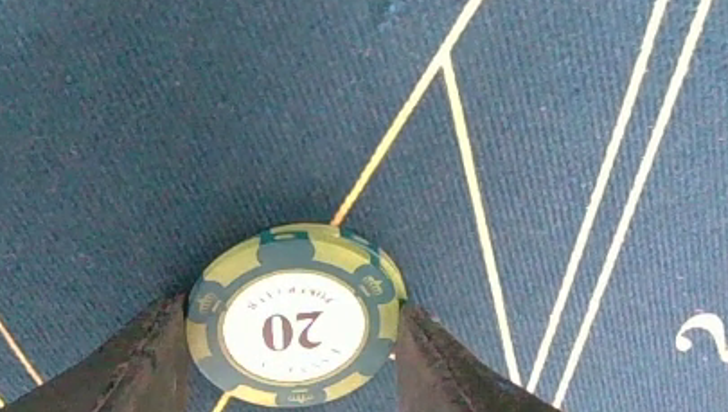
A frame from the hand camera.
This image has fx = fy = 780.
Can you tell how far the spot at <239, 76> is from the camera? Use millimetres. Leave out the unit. 123
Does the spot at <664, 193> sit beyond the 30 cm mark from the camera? No
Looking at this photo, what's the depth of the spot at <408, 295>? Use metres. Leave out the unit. 0.151
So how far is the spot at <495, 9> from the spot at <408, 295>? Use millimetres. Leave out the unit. 57
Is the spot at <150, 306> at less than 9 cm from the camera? No
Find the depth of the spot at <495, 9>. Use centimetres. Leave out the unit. 12.4
